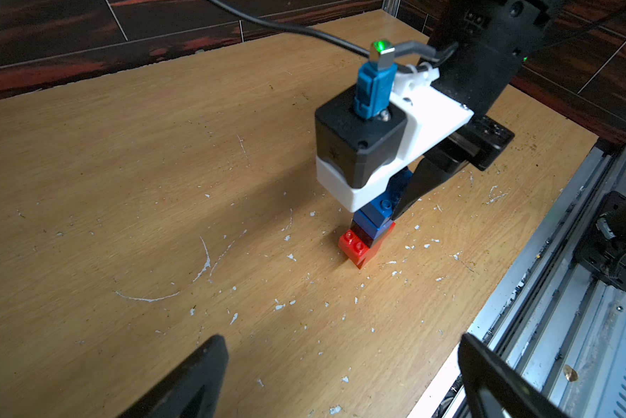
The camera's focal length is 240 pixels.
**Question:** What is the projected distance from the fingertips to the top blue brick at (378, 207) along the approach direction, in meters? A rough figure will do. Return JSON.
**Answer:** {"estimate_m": 0.13}

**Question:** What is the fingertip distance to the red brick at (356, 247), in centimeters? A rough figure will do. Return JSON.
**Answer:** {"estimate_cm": 16}

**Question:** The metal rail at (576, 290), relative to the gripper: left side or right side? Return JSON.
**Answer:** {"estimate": "right"}

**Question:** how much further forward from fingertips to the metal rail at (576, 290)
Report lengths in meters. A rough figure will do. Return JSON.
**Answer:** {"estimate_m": 0.18}

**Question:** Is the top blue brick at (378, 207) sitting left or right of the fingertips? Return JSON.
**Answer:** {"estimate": "right"}

